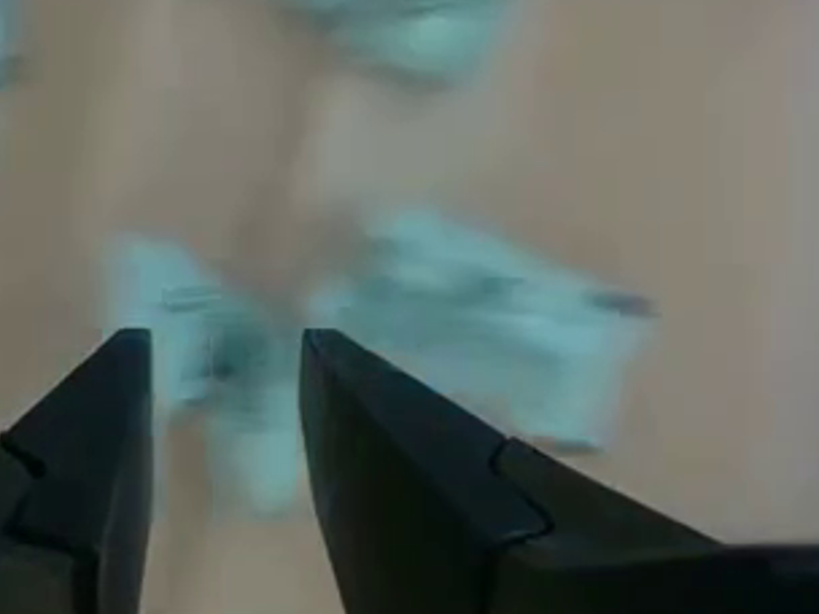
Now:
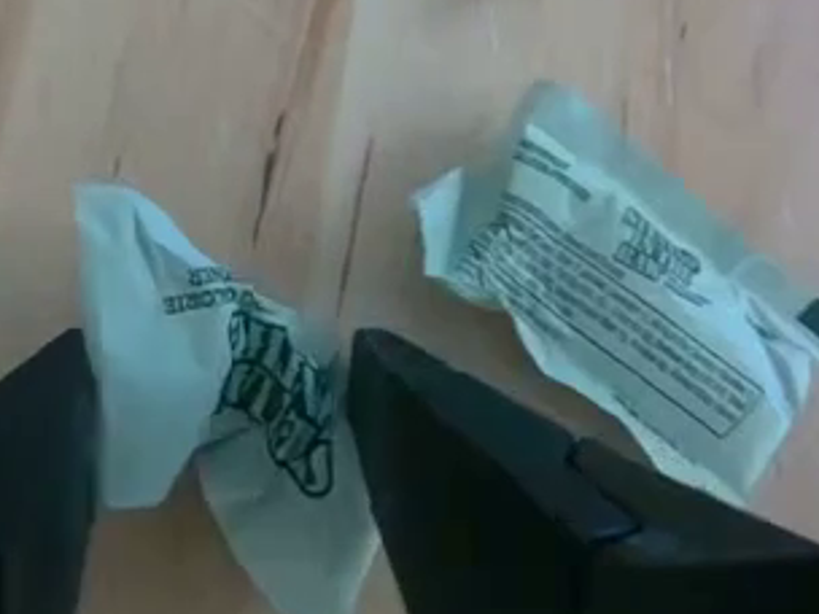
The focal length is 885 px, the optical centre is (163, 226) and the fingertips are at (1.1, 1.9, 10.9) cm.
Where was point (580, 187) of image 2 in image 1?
[432, 263]
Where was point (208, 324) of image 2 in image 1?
[198, 320]
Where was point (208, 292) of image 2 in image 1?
[207, 300]
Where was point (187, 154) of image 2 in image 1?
[206, 209]
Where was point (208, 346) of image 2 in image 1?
[198, 333]
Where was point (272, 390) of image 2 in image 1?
[239, 364]
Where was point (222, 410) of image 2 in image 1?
[209, 376]
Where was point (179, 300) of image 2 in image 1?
[186, 305]
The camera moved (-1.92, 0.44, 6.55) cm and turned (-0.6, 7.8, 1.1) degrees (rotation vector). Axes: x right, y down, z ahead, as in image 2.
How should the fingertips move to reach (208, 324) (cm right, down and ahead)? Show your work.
In image 1: (198, 320)
Lens distortion: small
With the camera's turn undone = (198, 320) rotated by (0.6, -7.8, -1.1) degrees = (79, 311)
Disparity in x = 79 - 208 = -129 px
Pixels from centre = 79 - 163 = -84 px
Depth = (focal length * move right - pixels from centre * move ahead) / disparity = (885 * (-1.92) - (-84) * 6.55) / (-129) = (-1699.2 - (-550.2)) / (-129) = -1149 / (-129) = 8.9 cm
Right of the camera = (x - centre x) * depth / focal length = (208 - 163) * 8.9 / 885 = 0.5 cm
Down from the camera = (y - centre y) * depth / focal length = (324 - 226) * 8.9 / 885 = 1.0 cm
Offset = (right, down, depth) - fingertips = (0.5, 1.0, 8.9) - (1.1, 1.9, 10.9) = (-0.6, -0.9, -2.0) cm
Is that point where the fingertips would close? maybe
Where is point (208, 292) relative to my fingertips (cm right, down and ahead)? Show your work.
In image 1: (207, 300)
Lens distortion: small
With the camera's turn undone = (207, 300) rotated by (0.6, -7.8, -1.1) degrees = (88, 291)
Disparity in x = 88 - 208 = -120 px
Pixels from centre = 88 - 163 = -75 px
Depth = (focal length * move right - pixels from centre * move ahead) / disparity = (885 * (-1.92) - (-75) * 6.55) / (-120) = (-1699.2 - (-491.25)) / (-120) = -1207.95 / (-120) = 10.1 cm
Right of the camera = (x - centre x) * depth / focal length = (208 - 163) * 10.1 / 885 = 0.5 cm
Down from the camera = (y - centre y) * depth / focal length = (292 - 226) * 10.1 / 885 = 0.8 cm
Offset = (right, down, depth) - fingertips = (0.5, 0.8, 10.1) - (1.1, 1.9, 10.9) = (-0.6, -1.1, -0.8) cm
Is that point where the fingertips would close? maybe
